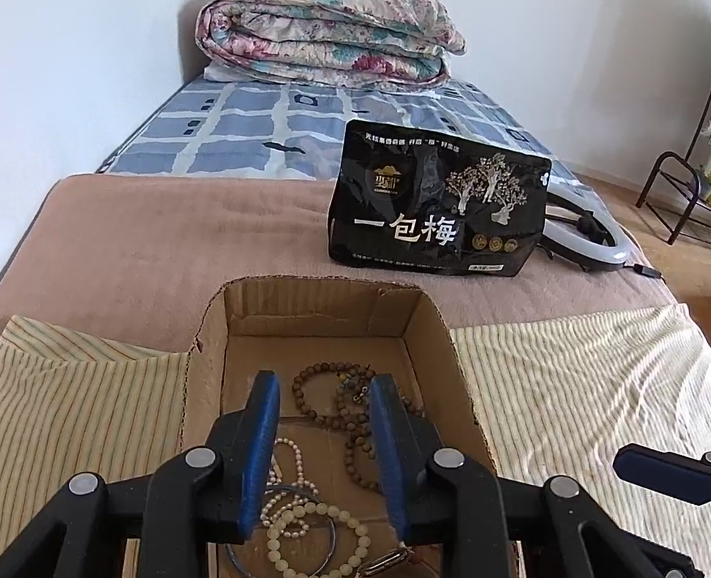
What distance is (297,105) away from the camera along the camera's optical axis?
81.8 cm

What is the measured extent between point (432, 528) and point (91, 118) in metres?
0.692

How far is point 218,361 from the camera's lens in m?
0.278

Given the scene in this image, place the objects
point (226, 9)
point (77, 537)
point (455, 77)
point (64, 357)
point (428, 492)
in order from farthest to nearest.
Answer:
point (455, 77) → point (226, 9) → point (64, 357) → point (428, 492) → point (77, 537)

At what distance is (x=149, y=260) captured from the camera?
37.0 cm

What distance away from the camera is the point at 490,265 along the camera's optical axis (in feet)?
1.412

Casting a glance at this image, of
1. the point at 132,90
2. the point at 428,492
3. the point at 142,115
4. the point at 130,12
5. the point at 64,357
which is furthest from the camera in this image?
the point at 142,115

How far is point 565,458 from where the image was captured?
0.922 feet

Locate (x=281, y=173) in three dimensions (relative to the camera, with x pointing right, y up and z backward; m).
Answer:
(-0.108, 0.171, -0.555)

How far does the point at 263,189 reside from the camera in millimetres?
495

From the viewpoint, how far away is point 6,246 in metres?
0.323

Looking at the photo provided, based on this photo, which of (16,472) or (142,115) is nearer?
(16,472)

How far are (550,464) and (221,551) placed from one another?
262 mm

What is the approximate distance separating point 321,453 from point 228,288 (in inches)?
5.49

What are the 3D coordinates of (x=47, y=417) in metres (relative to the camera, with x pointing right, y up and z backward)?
(-0.234, -0.101, -0.218)

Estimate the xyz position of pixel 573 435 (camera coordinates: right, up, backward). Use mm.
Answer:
(203, -132, -300)

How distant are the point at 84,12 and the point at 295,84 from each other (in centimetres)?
65.1

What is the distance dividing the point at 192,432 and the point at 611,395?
391 millimetres

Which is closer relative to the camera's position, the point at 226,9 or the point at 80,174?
the point at 80,174

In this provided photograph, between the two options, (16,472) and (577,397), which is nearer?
(16,472)

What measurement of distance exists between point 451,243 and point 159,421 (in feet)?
1.071

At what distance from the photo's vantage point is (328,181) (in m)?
0.540

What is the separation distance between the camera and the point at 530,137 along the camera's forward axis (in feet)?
3.272
